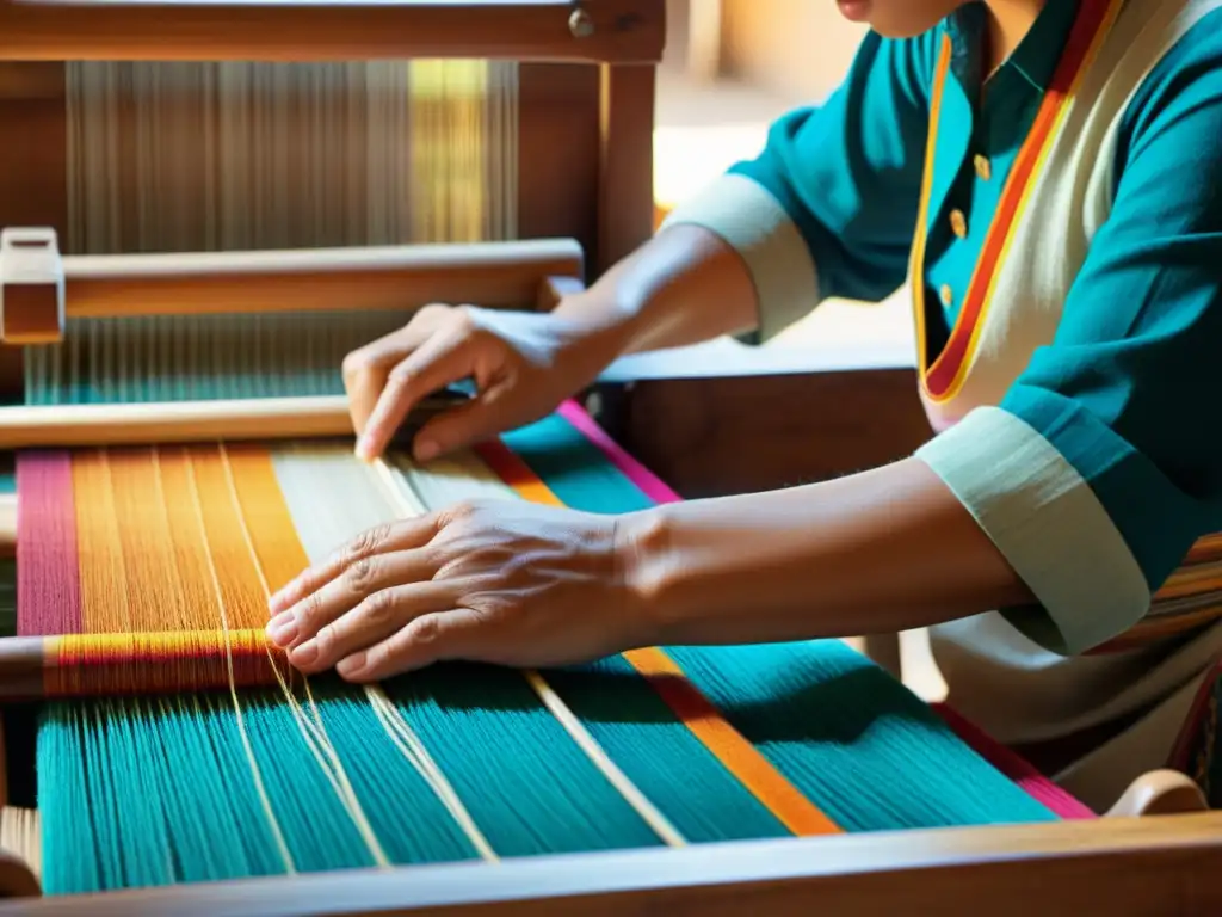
> Compute the depth of the striped textile near (444, 714) in camera coordinates.
1.25 m.
